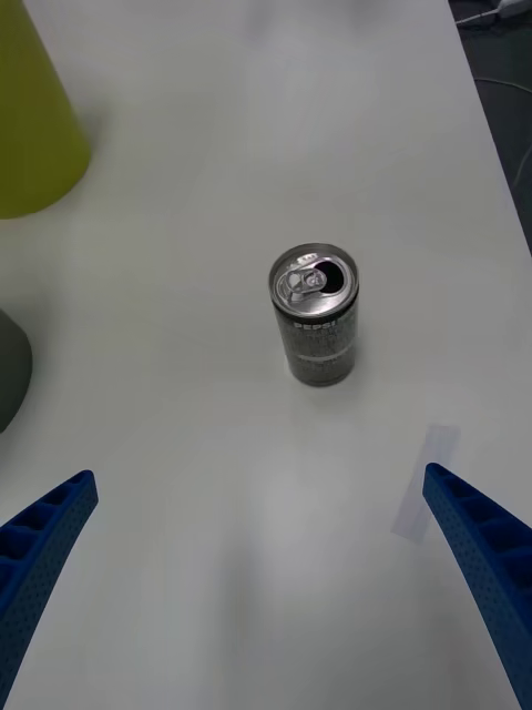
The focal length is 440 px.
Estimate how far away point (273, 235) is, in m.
0.406
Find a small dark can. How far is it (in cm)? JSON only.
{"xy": [315, 318], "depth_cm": 24.4}
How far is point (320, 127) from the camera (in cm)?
46.3
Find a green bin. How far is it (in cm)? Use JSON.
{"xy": [33, 122], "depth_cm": 41.7}
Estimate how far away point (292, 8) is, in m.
0.573
